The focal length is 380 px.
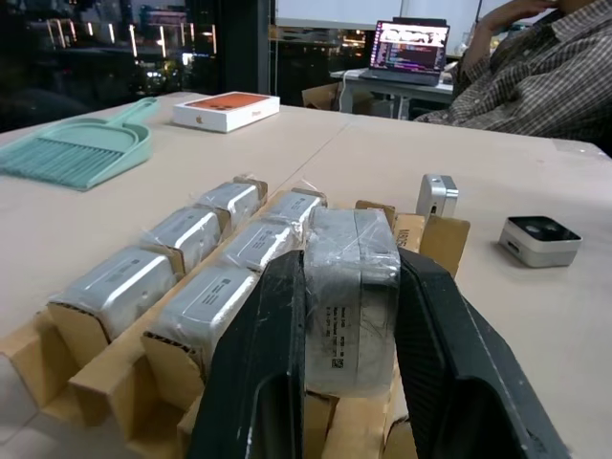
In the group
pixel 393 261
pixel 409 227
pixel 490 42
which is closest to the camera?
pixel 393 261

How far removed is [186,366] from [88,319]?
4.3cm

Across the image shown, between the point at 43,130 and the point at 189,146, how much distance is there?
0.512 feet

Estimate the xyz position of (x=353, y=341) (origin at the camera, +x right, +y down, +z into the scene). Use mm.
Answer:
(11, 27, 92)

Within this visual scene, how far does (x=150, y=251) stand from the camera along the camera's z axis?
6.88 inches

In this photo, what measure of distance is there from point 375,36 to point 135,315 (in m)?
1.542

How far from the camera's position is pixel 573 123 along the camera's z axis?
753 millimetres

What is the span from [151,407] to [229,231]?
3.95 inches

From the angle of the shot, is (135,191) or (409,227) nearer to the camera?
(409,227)

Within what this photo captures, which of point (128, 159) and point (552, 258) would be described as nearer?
point (552, 258)

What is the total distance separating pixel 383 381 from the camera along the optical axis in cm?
9.7

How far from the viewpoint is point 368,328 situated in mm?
90

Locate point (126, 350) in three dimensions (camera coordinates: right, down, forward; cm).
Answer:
(-6.5, 4.3, 13.6)

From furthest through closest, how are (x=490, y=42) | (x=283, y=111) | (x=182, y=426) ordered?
(x=490, y=42) > (x=283, y=111) > (x=182, y=426)

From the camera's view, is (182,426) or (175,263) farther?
(175,263)

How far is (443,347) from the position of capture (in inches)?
2.45

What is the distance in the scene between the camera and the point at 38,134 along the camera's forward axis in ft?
1.328

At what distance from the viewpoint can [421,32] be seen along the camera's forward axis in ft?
4.575

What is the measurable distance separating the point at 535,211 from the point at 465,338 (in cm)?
34.7

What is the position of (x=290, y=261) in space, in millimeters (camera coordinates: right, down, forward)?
(-4, 7, 89)

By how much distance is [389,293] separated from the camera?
3.36 inches

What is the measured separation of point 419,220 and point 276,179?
0.191 m

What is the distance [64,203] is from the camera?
32.2 centimetres
